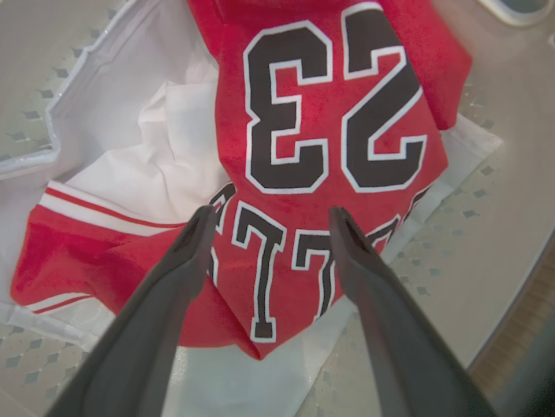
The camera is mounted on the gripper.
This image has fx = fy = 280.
- Can you tell how far the surface at (237, 319) is from the camera (centimeters)? A rough figure will do.
- 14 cm.
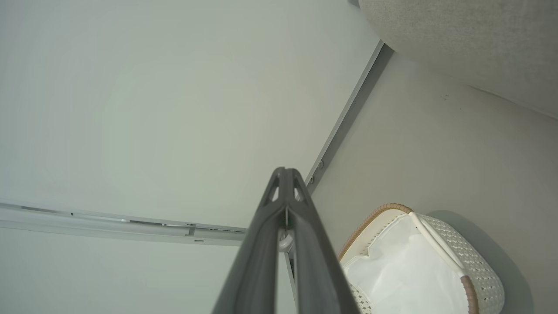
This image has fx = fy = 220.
- Can you tell how far the surface at (476, 60) is from the camera (centimeters)? A rough figure will do.
- 21 cm.
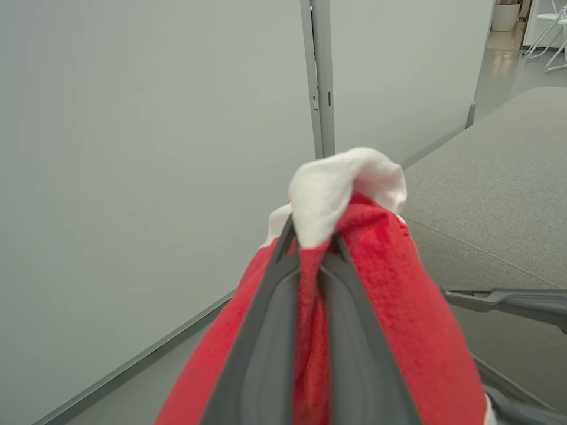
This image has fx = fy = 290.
- Can you tell how far the surface at (548, 123) is from the camera (centimeters)? A rough figure will do.
- 72 cm.
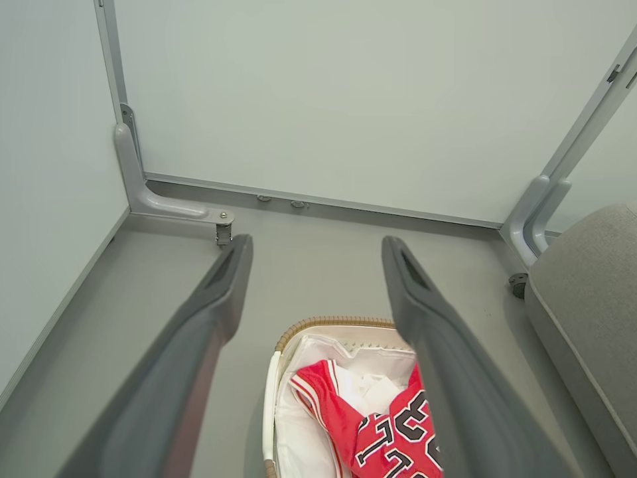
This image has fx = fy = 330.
- Can you tell how far the surface at (580, 60) is from the camera (centimeters)? A rough figure will do.
- 62 cm.
